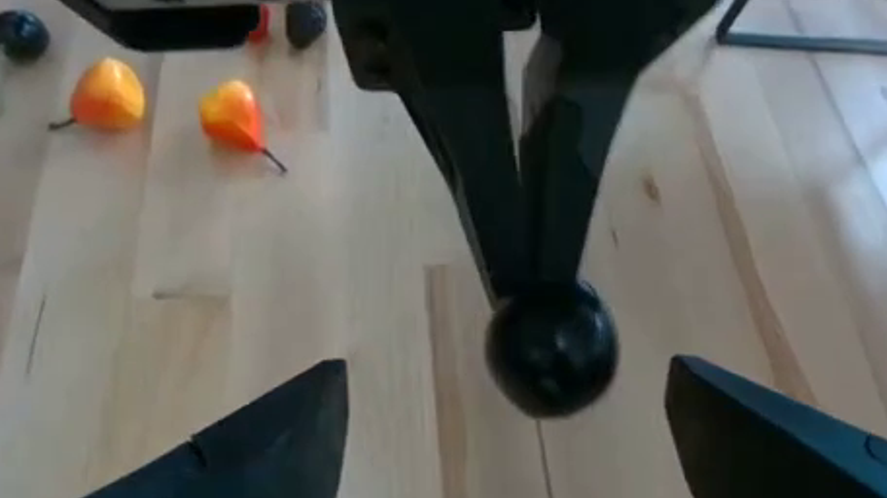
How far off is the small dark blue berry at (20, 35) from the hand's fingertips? 33.5 cm.
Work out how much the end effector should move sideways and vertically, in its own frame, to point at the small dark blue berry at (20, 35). Left by 22.9 cm, up by 6.1 cm.
